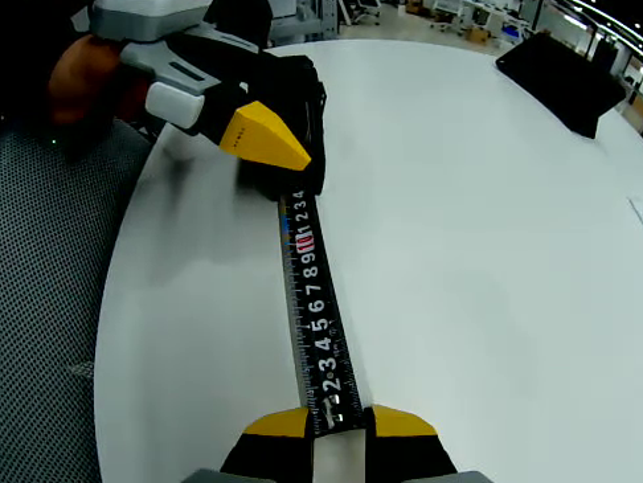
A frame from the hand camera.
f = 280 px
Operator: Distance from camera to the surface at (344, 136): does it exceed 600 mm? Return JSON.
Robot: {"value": false}
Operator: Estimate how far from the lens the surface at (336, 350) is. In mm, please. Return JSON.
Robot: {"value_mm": 113}
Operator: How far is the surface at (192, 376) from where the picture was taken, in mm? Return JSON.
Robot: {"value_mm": 133}
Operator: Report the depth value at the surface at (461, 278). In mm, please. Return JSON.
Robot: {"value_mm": 155}
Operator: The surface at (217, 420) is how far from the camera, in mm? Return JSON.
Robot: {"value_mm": 119}
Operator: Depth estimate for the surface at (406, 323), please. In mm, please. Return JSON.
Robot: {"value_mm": 143}
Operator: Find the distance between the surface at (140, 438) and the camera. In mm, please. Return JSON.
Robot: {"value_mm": 110}
